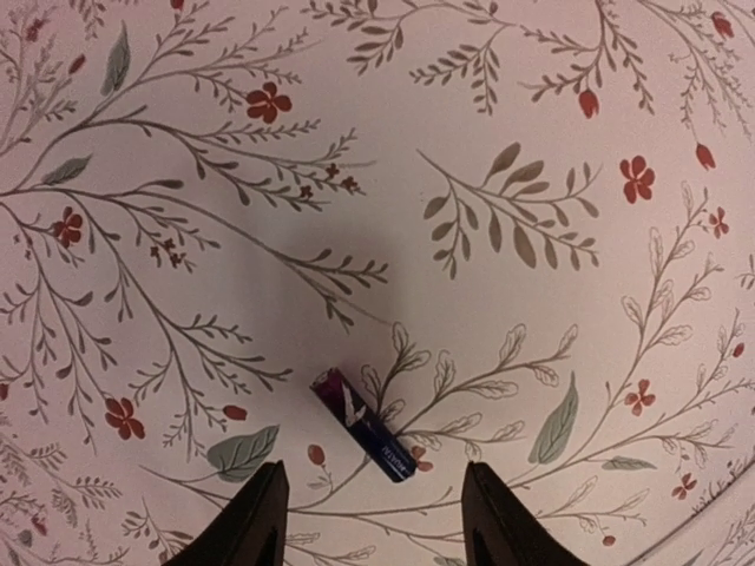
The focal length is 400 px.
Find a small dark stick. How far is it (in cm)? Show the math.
Position in the image: (347, 406)
Opposite edges: (351, 437), (377, 415)
Size in the image = sqrt((377 - 351)^2 + (437 - 415)^2) = 34 px
True size: about 1.0 cm
Distance from the camera = focal length * true size / size in the image = 400 * 1.0 / 34 = 11.8 cm
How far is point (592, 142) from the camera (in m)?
0.117
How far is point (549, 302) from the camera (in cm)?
12.1
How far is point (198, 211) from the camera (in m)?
0.121
